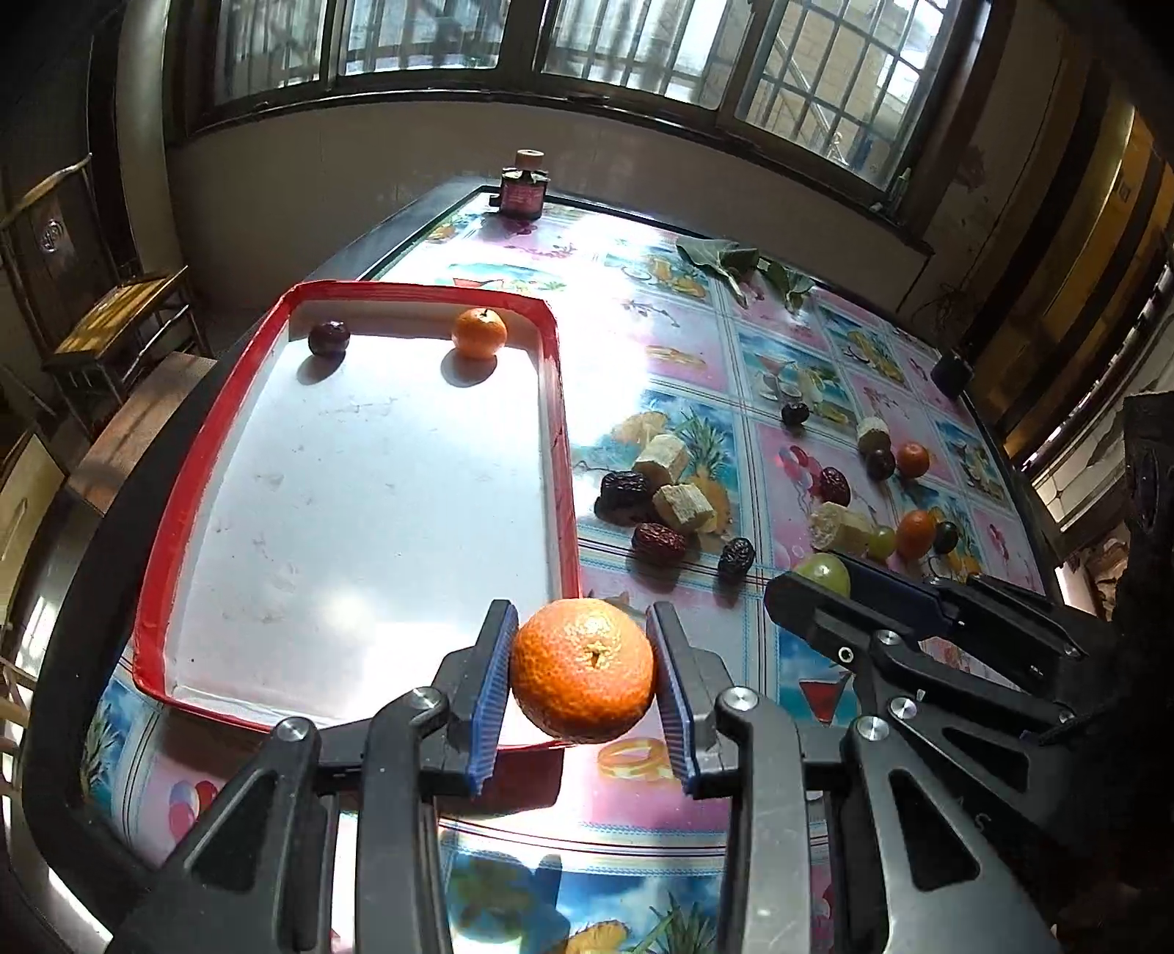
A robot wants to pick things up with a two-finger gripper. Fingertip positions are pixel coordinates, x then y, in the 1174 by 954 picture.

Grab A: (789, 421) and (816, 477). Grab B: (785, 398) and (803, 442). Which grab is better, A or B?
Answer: B

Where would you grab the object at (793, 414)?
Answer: [[783, 396], [803, 444]]

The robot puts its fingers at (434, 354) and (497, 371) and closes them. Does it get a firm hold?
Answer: No

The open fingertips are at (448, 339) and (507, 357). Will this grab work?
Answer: Yes

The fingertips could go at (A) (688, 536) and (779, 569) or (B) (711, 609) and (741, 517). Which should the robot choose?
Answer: B

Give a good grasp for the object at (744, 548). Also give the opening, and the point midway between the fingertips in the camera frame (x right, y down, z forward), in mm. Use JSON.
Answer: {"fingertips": [[703, 549], [764, 575]], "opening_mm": 40, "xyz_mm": [85, 37, 242]}

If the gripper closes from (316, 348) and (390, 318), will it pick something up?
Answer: No

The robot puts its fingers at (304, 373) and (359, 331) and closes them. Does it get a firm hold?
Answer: Yes

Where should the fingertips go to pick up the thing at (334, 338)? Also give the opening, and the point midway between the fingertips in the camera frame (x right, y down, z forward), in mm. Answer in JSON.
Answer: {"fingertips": [[300, 363], [362, 341]], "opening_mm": 48, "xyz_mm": [-174, -101, 269]}

